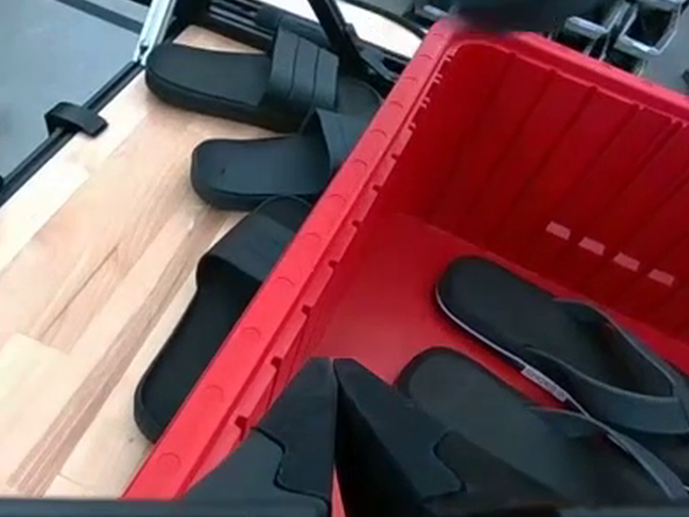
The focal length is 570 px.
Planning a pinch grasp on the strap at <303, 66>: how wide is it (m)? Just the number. 0.073
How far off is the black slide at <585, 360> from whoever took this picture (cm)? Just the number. 48.3
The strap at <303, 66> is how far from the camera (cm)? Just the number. 60.4
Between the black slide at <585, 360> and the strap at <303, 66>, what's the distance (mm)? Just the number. 397
